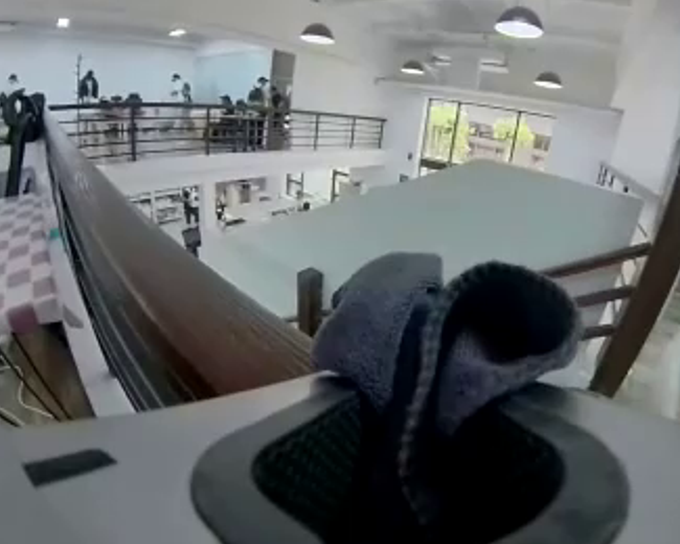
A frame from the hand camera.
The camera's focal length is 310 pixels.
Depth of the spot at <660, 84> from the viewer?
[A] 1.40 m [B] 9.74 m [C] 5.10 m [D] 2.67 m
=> [A]
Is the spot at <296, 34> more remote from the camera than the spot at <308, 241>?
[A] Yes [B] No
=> [A]
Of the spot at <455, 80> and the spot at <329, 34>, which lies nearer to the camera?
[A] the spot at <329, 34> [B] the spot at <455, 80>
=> [A]
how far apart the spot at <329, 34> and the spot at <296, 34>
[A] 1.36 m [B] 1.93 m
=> [A]
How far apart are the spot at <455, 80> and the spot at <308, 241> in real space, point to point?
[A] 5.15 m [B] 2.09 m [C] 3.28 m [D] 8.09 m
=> [A]
